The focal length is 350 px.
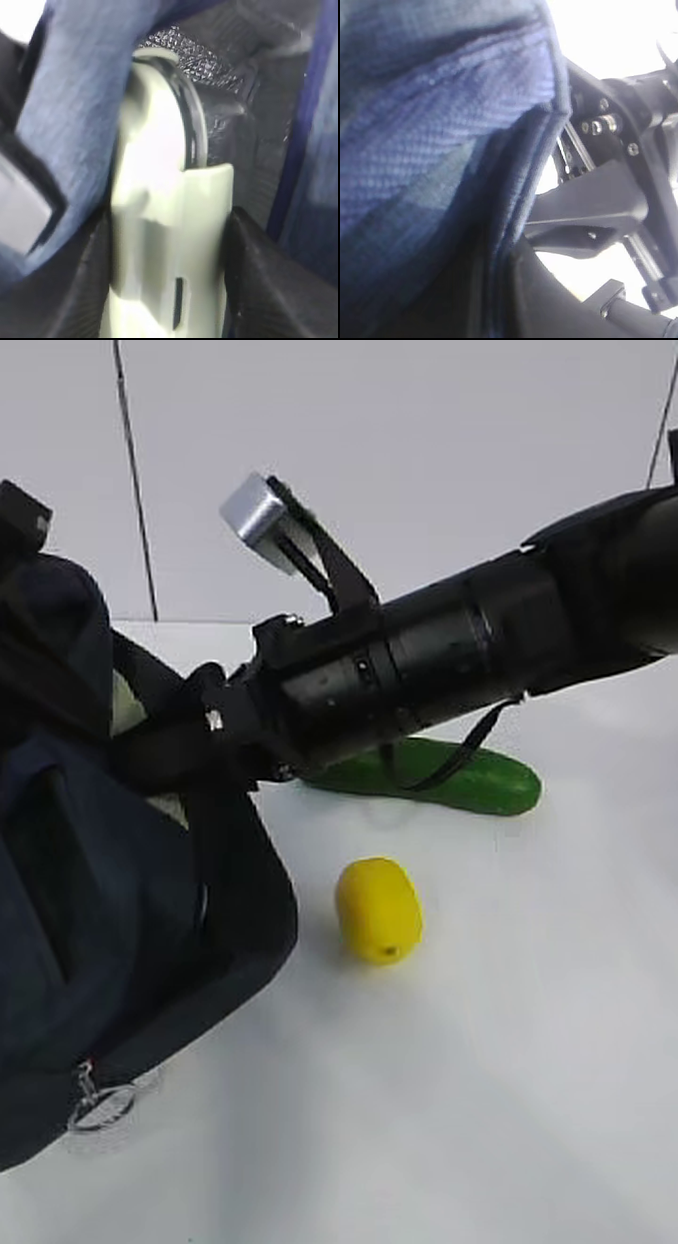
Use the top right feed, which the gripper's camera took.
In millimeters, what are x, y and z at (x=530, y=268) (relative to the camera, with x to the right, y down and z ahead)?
(5, 25, 89)

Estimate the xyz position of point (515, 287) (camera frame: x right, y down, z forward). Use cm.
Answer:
(0.1, 2.7, 8.0)

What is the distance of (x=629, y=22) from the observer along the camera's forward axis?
0.554m

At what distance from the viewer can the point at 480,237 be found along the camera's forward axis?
4.04 inches

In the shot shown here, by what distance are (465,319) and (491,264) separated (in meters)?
0.026

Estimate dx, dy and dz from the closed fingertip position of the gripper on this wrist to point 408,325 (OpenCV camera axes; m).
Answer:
(-0.013, 0.001, -0.057)

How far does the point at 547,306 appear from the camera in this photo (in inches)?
2.86

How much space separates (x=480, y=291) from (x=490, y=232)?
2.1 centimetres

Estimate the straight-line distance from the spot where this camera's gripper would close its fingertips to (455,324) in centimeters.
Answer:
5.7

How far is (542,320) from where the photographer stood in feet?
0.221

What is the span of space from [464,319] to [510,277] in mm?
20

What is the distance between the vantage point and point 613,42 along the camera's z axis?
0.533 metres

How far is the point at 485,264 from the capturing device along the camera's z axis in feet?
0.299

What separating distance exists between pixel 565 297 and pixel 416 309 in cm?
3.1

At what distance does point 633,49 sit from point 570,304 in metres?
0.577

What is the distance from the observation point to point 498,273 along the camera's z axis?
0.092 meters

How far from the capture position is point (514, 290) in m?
0.079

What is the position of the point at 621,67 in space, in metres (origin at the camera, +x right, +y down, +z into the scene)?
(0.176, -0.161, 0.557)

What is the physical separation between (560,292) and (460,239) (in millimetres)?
34

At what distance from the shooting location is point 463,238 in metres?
0.101
